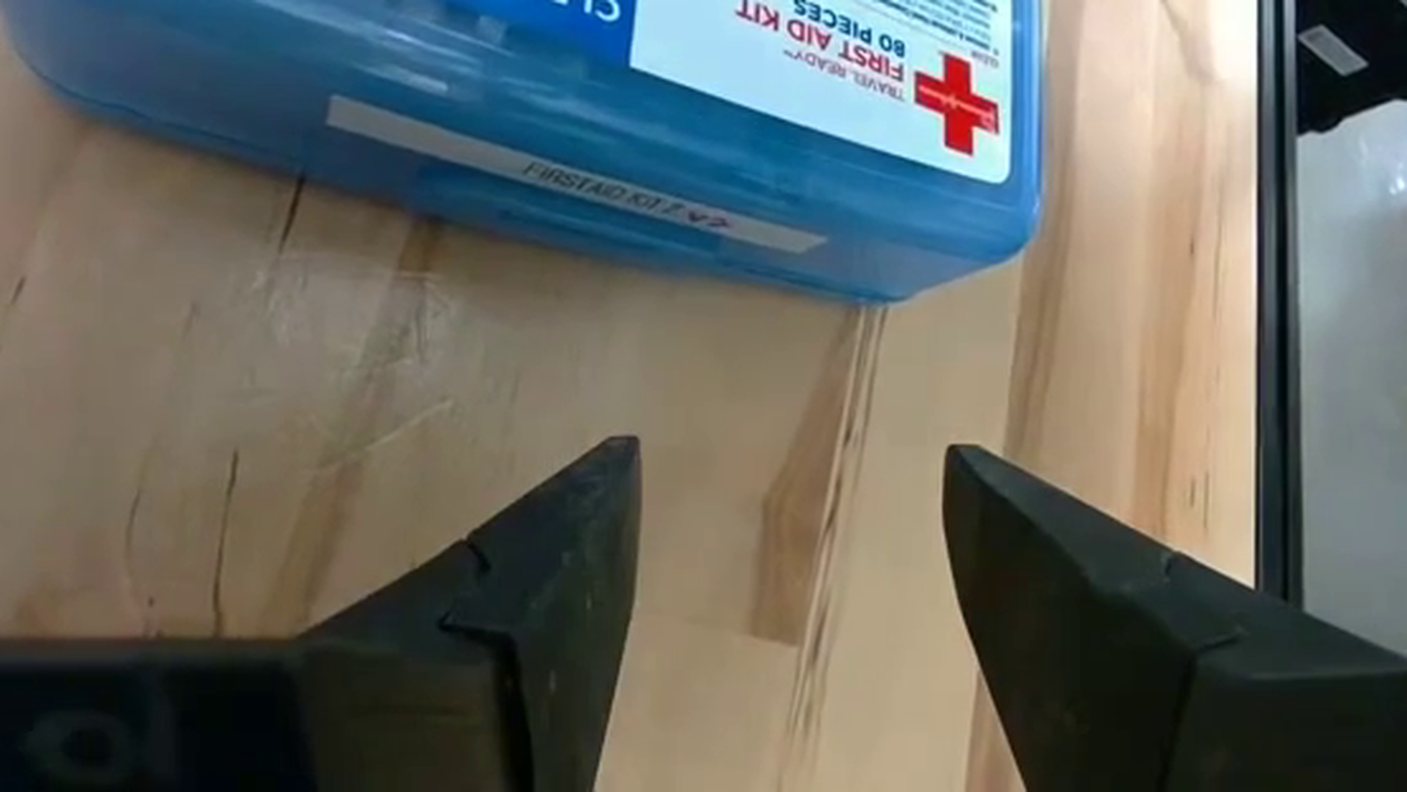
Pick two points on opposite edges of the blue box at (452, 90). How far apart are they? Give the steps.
Real span: about 15.4 cm
Edge pixels: (54, 90), (1040, 90)
Apparent span = 1040 - 54 = 986 px
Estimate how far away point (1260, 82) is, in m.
0.273
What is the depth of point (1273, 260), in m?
0.254
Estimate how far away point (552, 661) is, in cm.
7.2
